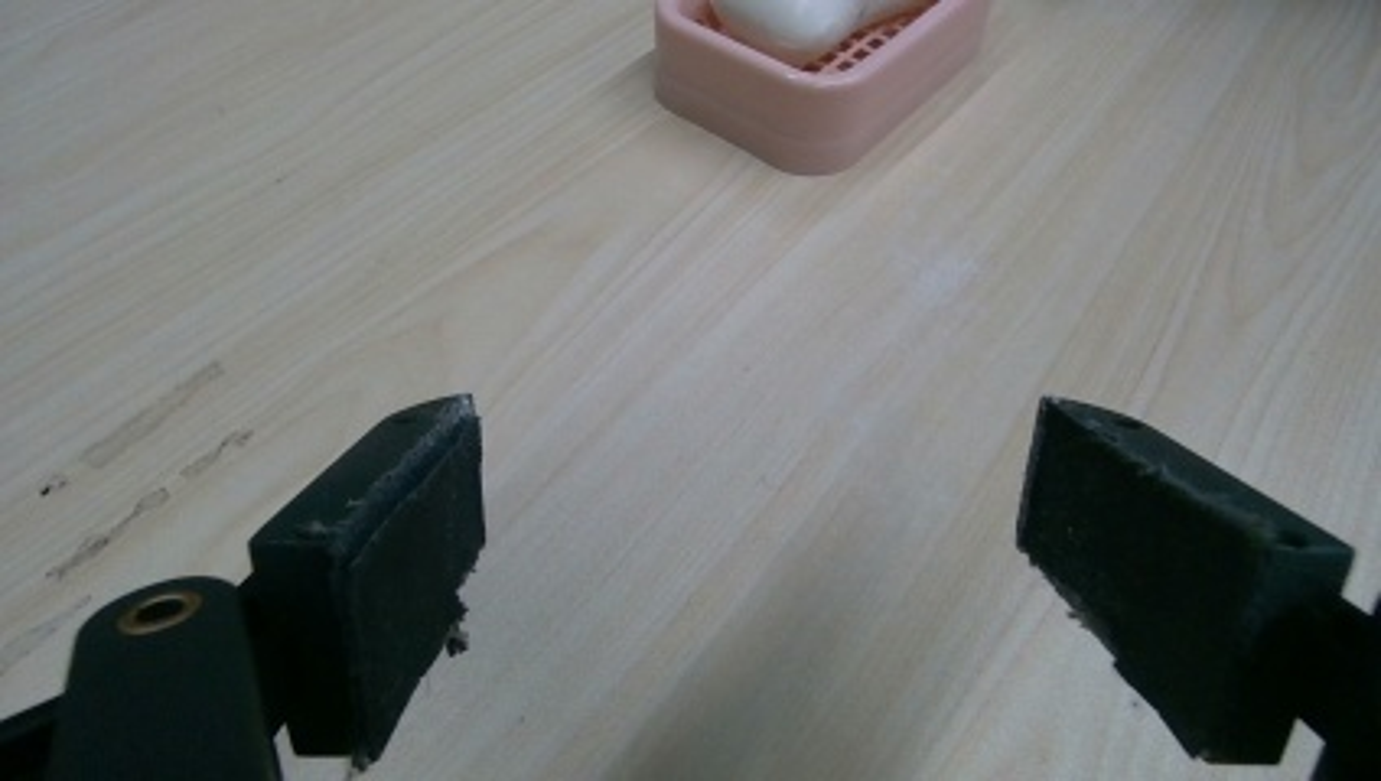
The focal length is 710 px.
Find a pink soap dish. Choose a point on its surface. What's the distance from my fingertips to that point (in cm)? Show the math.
Where the fingertips would meet: pixel (751, 437), depth ~ 11.4 cm
Pink soap dish: pixel (809, 115), depth ~ 22.9 cm
Forward = object depth - fingertip depth = 22.9 - 11.4 = 11.5 cm
Right of the fingertips ~ 2.9 cm
Down from the fingertips ~ -9.7 cm
Straight-line distance = sqrt(forward**2 + right**2 + down**2) = sqrt(11.5**2 + 2.9**2 + (-9.7)**2) = 15.3 cm
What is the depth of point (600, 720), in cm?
15.6
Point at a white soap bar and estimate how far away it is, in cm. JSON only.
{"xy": [809, 34], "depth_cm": 22.7}
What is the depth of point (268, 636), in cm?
6.6
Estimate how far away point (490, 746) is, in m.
0.153
